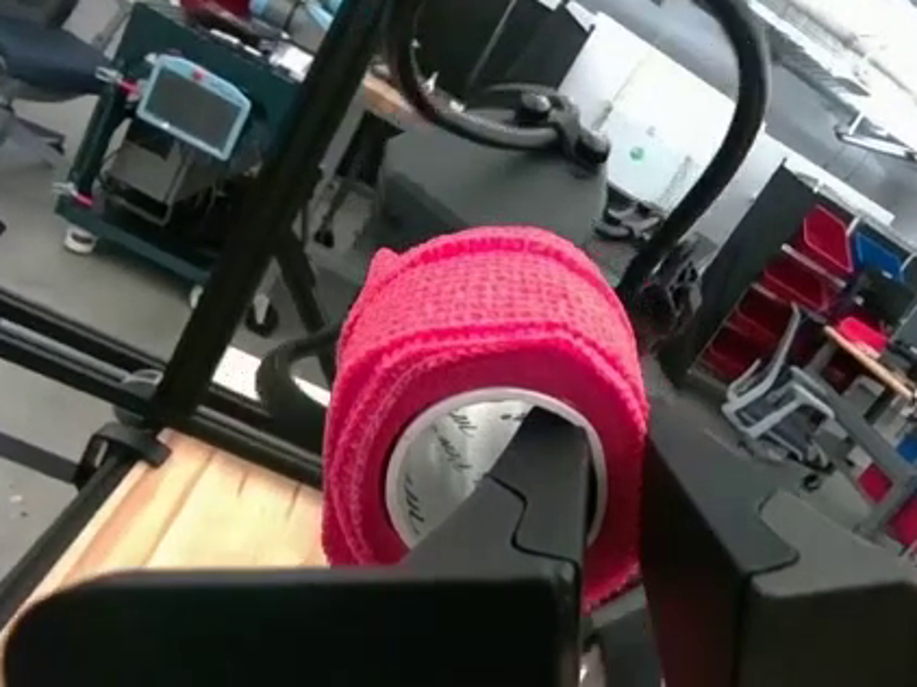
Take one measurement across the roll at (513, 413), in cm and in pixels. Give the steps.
Actual span ~ 4.2 cm
Edges: (333, 401), (643, 423)
Apparent span = sqrt((643 - 333)**2 + (423 - 401)**2) = 311 px
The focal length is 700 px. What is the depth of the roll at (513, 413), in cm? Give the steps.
Depth = focal length * actual span / apparent span = 700 * 4.2 / 311 = 9.5 cm
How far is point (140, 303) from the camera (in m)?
2.308
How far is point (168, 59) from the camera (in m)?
2.165
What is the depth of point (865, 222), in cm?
474.2
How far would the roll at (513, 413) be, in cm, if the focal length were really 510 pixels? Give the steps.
Depth = focal length * actual span / apparent span = 510 * 4.2 / 311 = 6.9 cm
